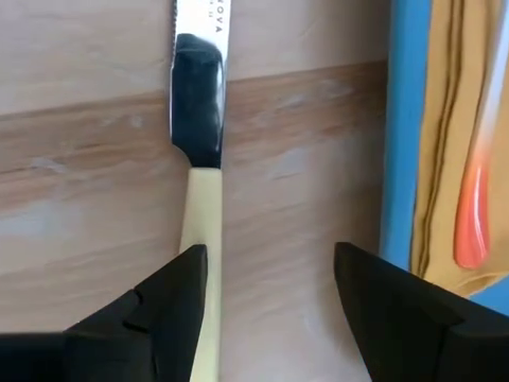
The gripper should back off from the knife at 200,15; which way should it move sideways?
right
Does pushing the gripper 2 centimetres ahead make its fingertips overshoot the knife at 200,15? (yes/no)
yes
